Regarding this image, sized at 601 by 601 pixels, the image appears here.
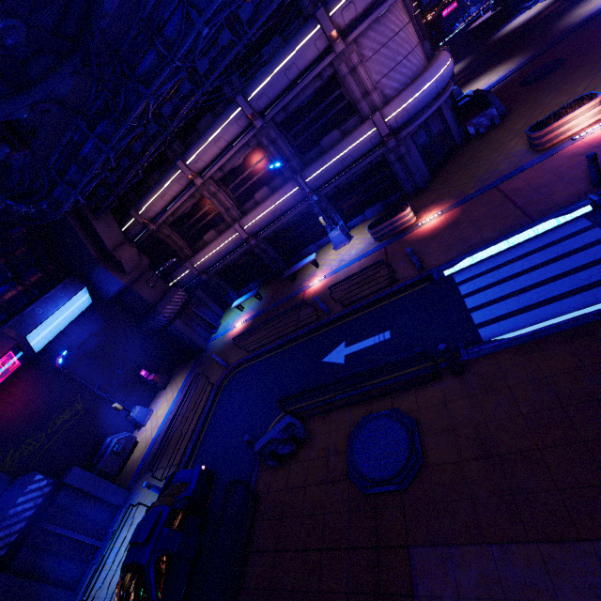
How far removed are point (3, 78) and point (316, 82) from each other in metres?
12.1

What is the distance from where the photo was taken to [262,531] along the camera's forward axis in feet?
26.6

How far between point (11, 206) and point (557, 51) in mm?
29960

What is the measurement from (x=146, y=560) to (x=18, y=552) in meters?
6.68

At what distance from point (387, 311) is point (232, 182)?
504 inches

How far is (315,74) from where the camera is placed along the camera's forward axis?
1391 centimetres

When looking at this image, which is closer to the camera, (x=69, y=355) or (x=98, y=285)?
(x=69, y=355)

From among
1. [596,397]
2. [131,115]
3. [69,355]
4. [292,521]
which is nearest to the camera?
[596,397]

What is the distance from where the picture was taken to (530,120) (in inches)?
567

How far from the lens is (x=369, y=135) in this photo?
48.6ft

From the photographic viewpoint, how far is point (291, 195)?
17.2m

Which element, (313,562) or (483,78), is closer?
(313,562)

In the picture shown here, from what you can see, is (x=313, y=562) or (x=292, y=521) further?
(x=292, y=521)

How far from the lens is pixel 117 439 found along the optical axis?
1614 cm

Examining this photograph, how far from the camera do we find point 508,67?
21672 millimetres

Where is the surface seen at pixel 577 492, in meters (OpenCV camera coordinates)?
(4.57, 3.16, 4.95)

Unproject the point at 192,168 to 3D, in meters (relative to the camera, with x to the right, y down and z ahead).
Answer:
(-6.15, -7.48, 17.05)

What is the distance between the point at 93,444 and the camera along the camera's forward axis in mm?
16625

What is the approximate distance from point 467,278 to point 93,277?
66.6 feet

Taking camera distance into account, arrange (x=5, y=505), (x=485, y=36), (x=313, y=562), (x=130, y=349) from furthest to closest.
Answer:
(x=485, y=36) → (x=130, y=349) → (x=5, y=505) → (x=313, y=562)

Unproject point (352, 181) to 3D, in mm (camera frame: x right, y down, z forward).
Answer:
(3013, -6869, 17375)

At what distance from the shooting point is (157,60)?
331 inches

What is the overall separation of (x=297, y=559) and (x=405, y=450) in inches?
141
